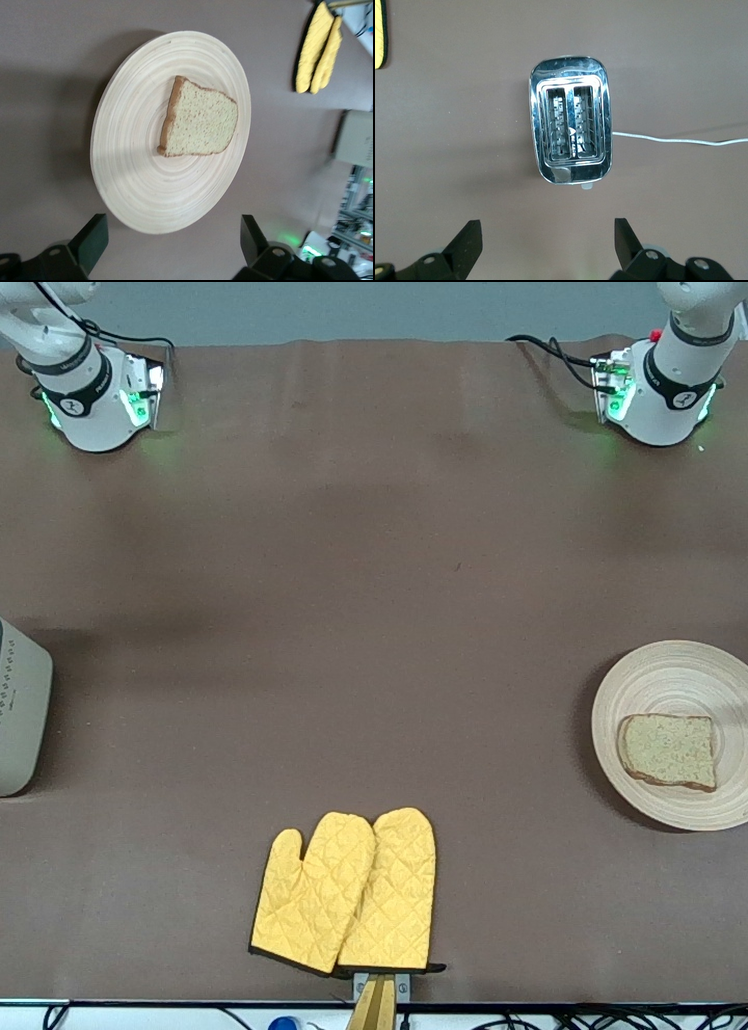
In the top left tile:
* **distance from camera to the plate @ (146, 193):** 33.2 cm.
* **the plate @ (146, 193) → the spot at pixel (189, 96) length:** 15.4 cm.
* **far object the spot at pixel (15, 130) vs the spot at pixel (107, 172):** The spot at pixel (107, 172).
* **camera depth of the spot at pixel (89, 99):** 26.7 cm.
